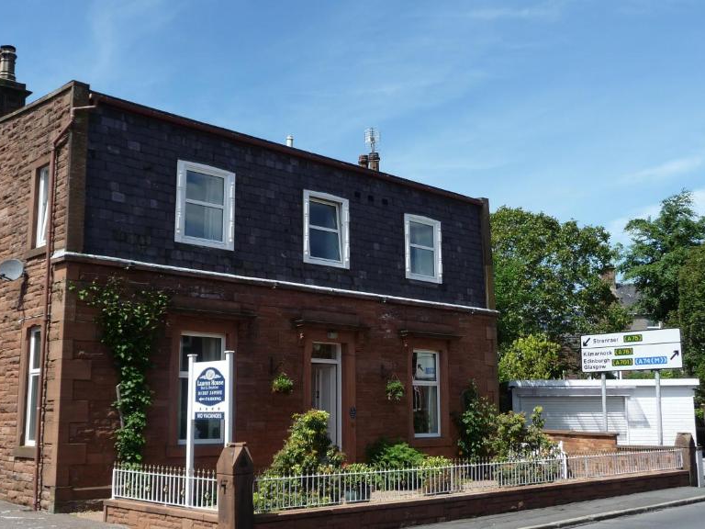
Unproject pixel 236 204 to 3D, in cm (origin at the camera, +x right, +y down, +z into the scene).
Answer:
(-247, -128, 1639)

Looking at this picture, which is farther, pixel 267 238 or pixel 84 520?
pixel 267 238

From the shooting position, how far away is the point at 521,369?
106ft

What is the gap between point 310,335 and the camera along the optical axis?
17.0 meters

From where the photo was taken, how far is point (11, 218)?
15616 mm

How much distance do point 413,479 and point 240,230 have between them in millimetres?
6167

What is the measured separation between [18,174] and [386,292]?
29.1 feet

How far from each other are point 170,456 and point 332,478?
3559 mm

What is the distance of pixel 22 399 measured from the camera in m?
14.1

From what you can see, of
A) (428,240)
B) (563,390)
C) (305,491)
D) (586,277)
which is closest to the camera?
(305,491)

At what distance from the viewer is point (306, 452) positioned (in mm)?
13741

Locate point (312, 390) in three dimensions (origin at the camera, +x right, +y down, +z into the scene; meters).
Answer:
(-0.90, 2.84, 17.41)

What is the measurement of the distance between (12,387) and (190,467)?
514cm

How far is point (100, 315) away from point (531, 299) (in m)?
28.1

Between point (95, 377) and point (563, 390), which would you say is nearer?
point (95, 377)

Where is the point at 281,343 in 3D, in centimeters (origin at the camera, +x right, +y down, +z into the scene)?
(-152, 169, 1647)

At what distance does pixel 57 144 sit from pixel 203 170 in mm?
3000

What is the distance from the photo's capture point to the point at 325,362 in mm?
17648

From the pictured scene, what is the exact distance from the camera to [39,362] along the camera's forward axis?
1417 cm

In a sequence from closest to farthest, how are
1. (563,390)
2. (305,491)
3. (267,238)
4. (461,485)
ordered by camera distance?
(305,491) → (461,485) → (267,238) → (563,390)

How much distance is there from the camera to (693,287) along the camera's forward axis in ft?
116

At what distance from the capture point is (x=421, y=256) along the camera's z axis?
20.7m

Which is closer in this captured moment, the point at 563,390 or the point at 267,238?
the point at 267,238
